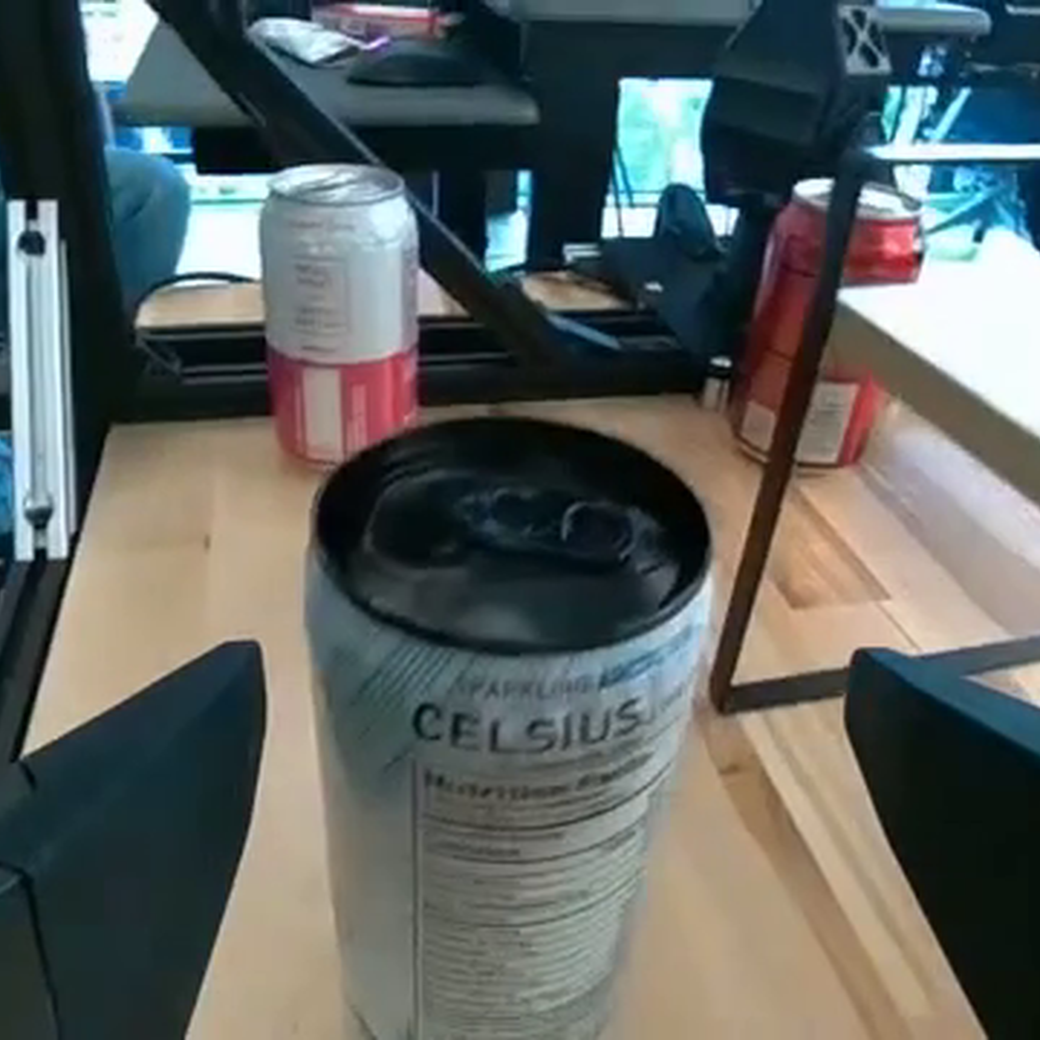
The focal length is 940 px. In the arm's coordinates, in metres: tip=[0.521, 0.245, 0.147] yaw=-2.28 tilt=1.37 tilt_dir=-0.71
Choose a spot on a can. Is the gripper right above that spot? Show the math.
Can: pixel (512, 720)
Where the gripper would land: (567, 866)
Offset right in the image ≈ -0.008 m
Offset up in the image ≈ 0.005 m
Image right, in the arm's axes = (cos(yaw), sin(yaw)) = (cos(-2.28), sin(-2.28)) = (-0.651, -0.759)
Image up, in the arm's axes = (-sin(yaw), cos(yaw)) = (0.759, -0.651)
Move = offset right * image right + offset up * image up = -0.008 * (-0.651, -0.759) + 0.005 * (0.759, -0.651) = (0.009, 0.003) m
Target = tip + move = (0.521, 0.245) + (0.009, 0.003) = (0.530, 0.248) m
Length of the move = sqrt(0.009^2 + 0.003^2) = 0.009 m
Lined up (within 0.02 m)? 0.009 < 0.02, so yes
